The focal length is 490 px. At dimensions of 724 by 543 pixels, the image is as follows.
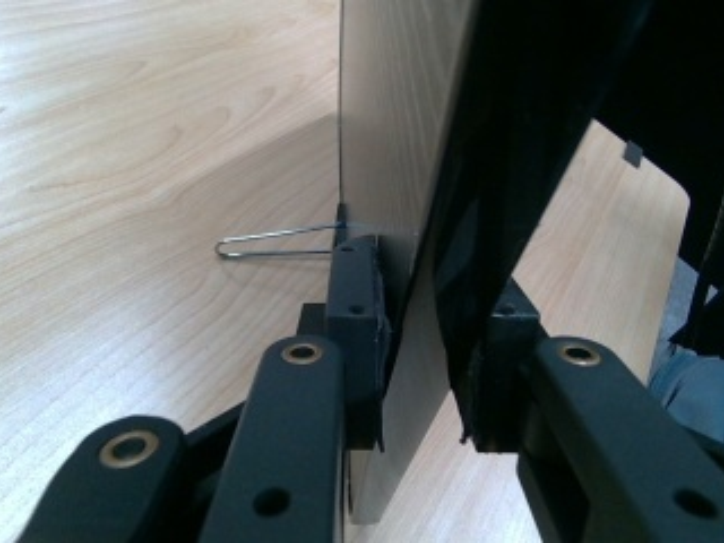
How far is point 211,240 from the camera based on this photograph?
0.277 m

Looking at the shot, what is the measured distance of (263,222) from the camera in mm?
299

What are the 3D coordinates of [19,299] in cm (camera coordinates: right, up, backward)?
(-15.6, -1.3, -22.1)

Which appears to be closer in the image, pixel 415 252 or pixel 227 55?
pixel 415 252

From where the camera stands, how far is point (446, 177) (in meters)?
0.061

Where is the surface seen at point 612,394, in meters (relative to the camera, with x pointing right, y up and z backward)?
(0.033, -0.016, -0.065)

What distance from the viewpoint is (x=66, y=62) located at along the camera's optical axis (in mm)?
312

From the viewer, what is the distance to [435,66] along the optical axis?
6.0 cm

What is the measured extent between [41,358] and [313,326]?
0.176 meters

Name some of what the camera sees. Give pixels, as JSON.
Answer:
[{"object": "small wire stand", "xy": [277, 240]}]

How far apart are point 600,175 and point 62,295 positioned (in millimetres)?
477

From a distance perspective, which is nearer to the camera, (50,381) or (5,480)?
(5,480)

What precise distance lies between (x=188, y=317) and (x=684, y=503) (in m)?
0.231

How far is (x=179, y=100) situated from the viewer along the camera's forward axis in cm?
33.1

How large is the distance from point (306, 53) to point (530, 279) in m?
0.265

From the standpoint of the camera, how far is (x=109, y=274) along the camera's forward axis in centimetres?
24.4

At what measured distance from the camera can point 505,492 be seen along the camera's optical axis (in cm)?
25.9

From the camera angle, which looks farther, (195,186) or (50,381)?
(195,186)
